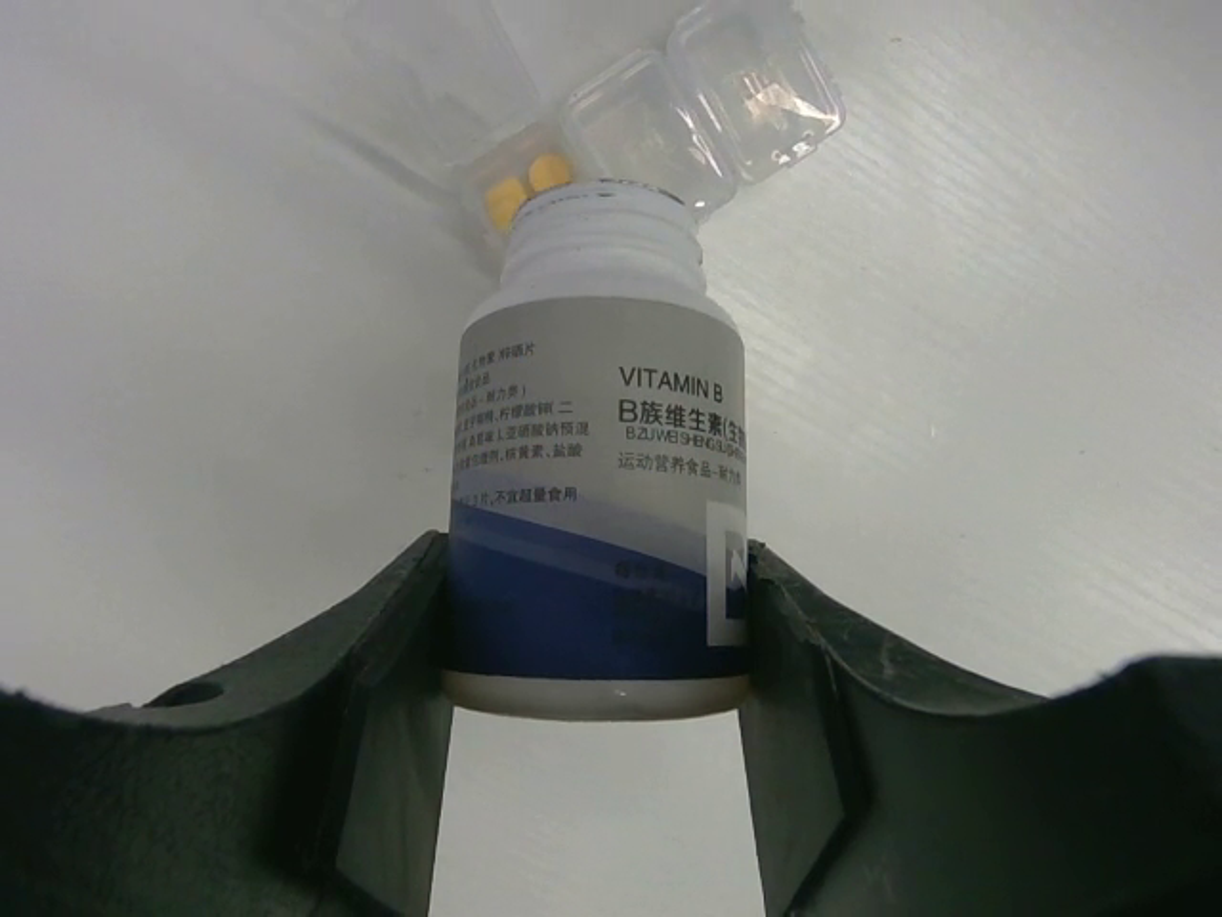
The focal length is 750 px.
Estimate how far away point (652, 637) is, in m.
0.103
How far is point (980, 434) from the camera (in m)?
0.210
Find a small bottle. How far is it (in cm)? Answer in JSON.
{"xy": [600, 495], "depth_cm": 10.6}
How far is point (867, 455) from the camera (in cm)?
21.2
